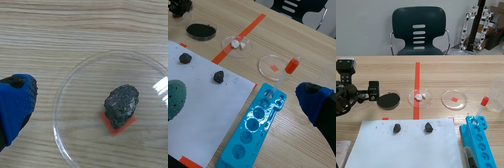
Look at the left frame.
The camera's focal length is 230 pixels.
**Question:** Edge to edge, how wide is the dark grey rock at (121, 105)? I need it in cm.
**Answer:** ~3 centimetres.

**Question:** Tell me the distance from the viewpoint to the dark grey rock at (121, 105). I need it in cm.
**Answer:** ~15 centimetres.

